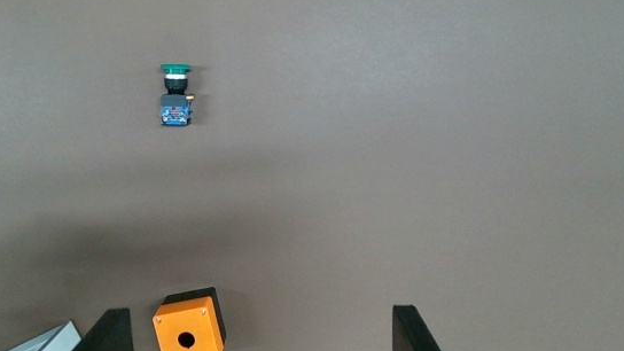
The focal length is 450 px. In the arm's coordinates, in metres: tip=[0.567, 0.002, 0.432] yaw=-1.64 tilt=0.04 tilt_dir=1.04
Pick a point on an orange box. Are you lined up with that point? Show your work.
Orange box: at (188, 320)
Where the gripper would land: (291, 164)
Error right in the picture ≈ -0.131 m
Error up in the picture ≈ -0.193 m
Picture right, in the arm's axes = (cos(yaw), sin(yaw)) = (cos(-1.64), sin(-1.64)) = (-0.069, -0.998)
Picture up, in the arm's axes = (-sin(yaw), cos(yaw)) = (0.998, -0.069)
Move = error right · picture right + error up · picture up = -0.131 · (-0.069, -0.998) + (-0.193) · (0.998, -0.069) = (-0.184, 0.144) m
New position = tip + move = (0.567, 0.002) + (-0.184, 0.144) = (0.383, 0.146) m
Length of the move = √((-0.184)² + 0.144²) = 0.234 m
Lined up (within 0.02 m)? 0.234 ≥ 0.02, so no
